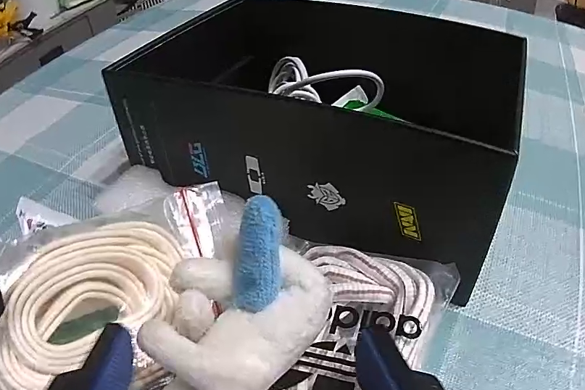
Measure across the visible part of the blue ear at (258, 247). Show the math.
Real span: about 3.1 cm
Edges: (258, 196), (258, 311)
Span in pixels = 311 - 196 = 115 px
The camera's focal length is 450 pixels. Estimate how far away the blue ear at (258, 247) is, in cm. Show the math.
Distance from the camera = focal length * real span / span in pixels = 450 * 3.1 / 115 = 12.1 cm
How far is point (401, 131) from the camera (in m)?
0.131
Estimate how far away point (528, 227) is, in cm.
18.7
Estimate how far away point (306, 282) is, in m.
0.122
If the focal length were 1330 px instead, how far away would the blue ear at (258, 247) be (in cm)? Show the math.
Distance from the camera = focal length * real span / span in pixels = 1330 * 3.1 / 115 = 35.9 cm
